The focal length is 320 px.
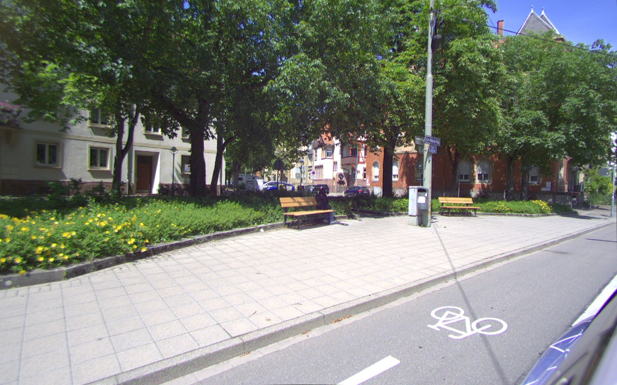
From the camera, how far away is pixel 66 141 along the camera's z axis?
2154cm

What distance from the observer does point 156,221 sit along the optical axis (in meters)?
6.03

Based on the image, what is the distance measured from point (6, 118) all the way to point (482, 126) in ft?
87.9

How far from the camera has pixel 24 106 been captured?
16228mm

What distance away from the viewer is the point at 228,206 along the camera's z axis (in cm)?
853

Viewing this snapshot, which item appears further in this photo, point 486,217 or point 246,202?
point 486,217

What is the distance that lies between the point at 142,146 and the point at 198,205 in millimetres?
18724

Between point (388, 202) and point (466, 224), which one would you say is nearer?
point (466, 224)

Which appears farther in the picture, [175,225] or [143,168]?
[143,168]

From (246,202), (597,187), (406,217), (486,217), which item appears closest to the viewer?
(246,202)

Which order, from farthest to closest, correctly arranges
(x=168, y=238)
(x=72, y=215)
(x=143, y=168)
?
(x=143, y=168)
(x=168, y=238)
(x=72, y=215)

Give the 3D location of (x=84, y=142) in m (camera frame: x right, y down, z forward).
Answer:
(-15.43, -3.15, 22.35)

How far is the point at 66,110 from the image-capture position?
21486 millimetres

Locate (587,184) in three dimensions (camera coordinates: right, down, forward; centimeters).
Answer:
(3014, -43, 3392)

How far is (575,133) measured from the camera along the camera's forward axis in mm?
16986

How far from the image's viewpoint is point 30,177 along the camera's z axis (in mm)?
20042

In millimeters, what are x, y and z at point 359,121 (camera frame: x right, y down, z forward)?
(2147, -2543, 12493)

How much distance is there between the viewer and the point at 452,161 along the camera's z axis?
107 feet

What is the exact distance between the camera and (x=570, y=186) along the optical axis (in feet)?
120

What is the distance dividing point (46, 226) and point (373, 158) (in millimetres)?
40915

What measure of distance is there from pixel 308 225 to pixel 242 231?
7.69 ft

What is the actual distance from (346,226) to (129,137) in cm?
2155

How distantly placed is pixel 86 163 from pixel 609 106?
33.3 metres
